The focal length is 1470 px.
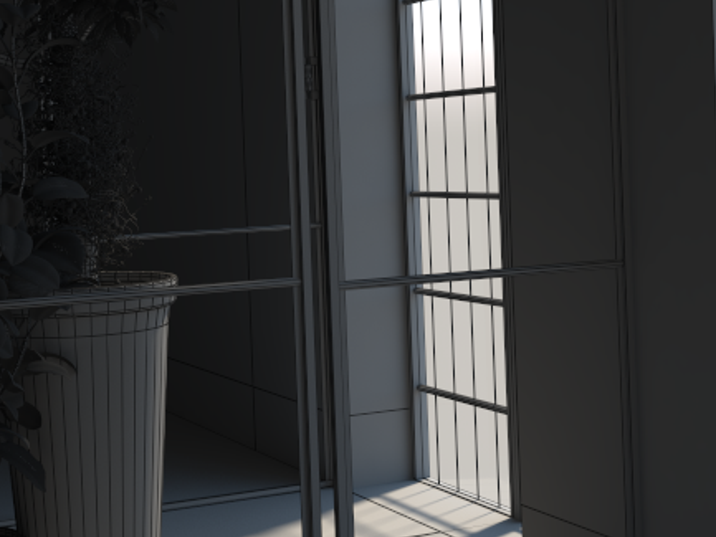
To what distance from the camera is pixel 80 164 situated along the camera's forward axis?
14.0ft

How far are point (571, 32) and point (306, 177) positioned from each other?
1.09m

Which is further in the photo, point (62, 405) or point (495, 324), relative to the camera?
point (495, 324)

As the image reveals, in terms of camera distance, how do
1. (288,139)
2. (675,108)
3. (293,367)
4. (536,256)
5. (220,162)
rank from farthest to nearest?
(220,162) > (293,367) > (536,256) > (675,108) > (288,139)

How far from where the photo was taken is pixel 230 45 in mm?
7224

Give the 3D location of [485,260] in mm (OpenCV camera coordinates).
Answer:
(510, -36, 5912)

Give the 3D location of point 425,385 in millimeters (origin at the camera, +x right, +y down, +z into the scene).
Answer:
(293, 506, 6434)

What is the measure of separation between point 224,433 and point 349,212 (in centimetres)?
184

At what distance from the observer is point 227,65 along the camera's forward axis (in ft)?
23.9

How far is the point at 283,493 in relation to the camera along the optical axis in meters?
6.35

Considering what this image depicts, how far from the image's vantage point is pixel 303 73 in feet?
11.9

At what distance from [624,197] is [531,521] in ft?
3.84

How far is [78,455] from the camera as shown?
4220 mm

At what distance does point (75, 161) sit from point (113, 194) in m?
0.19

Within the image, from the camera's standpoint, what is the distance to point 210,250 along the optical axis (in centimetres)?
766

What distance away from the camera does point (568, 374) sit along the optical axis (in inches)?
175

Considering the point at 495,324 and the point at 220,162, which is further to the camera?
the point at 220,162

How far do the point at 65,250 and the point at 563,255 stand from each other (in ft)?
4.90

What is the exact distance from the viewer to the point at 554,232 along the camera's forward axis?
4.45m

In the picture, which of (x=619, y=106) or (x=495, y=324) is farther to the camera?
(x=495, y=324)

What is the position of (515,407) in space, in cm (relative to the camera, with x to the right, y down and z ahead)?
(60, 53, 573)

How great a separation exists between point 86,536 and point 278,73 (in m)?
3.00

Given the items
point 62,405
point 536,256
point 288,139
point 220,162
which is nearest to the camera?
point 288,139
